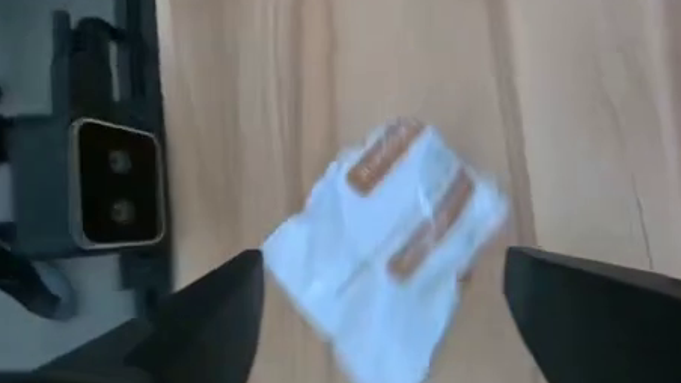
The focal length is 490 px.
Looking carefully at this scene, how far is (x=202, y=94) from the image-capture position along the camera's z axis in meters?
0.20

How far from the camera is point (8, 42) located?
0.98 m

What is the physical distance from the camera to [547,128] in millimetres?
170

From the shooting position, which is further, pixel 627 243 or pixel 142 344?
pixel 627 243

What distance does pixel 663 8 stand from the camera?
0.16 meters

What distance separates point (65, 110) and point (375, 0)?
0.12 m

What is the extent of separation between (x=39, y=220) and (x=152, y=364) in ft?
0.37

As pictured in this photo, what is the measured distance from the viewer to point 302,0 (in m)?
0.19

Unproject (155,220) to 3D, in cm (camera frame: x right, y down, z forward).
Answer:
(-7.0, 1.1, 18.4)

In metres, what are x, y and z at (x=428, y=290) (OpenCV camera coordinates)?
(0.029, 0.033, 0.163)

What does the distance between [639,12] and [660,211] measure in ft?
0.22

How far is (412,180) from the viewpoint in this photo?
0.508 ft

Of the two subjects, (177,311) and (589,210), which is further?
(589,210)

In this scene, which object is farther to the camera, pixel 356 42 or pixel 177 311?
pixel 356 42

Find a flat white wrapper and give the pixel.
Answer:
(390, 248)

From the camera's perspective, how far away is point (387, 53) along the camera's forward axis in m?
0.18

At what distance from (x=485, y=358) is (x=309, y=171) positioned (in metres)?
0.09

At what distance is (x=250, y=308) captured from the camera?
0.10m
